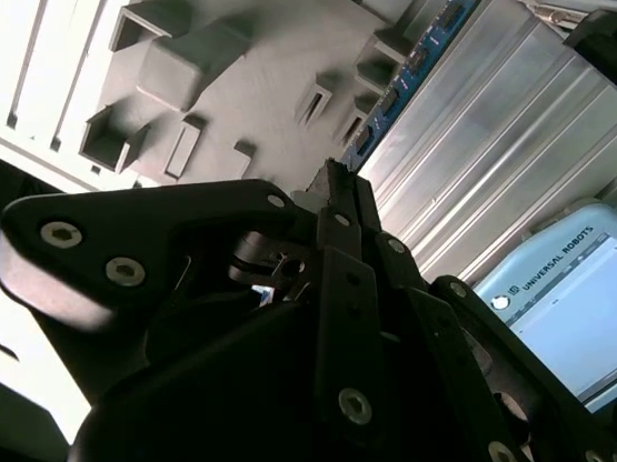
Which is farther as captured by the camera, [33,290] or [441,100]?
[441,100]

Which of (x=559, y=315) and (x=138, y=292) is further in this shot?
(x=559, y=315)

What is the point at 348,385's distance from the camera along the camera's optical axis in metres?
0.071

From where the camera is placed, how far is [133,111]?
1.209ft

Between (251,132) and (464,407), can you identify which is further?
(251,132)

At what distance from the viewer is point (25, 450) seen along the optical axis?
195.5 cm

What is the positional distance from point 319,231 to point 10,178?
1.442m

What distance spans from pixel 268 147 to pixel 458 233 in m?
0.198

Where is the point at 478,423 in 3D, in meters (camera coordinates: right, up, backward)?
(0.029, -0.032, -0.074)

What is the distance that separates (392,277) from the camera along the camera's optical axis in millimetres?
115

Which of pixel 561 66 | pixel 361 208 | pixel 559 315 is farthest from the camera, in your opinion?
pixel 559 315

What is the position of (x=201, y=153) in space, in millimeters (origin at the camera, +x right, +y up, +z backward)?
(-93, 68, -385)

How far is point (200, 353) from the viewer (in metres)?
0.071

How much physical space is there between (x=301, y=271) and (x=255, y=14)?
27.4 cm

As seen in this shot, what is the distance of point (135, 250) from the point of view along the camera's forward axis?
79mm

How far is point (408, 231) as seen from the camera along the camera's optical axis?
422 millimetres

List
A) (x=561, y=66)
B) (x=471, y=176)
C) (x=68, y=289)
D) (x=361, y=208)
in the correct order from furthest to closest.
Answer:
(x=471, y=176)
(x=561, y=66)
(x=361, y=208)
(x=68, y=289)

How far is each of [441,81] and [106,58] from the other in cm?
27.1

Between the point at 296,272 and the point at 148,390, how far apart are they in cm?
5.9

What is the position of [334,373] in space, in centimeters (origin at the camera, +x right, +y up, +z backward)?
(0.4, -2.3, -7.2)

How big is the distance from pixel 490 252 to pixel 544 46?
0.627 feet

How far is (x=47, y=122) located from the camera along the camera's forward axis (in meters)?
0.387

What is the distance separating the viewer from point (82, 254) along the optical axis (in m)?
0.073
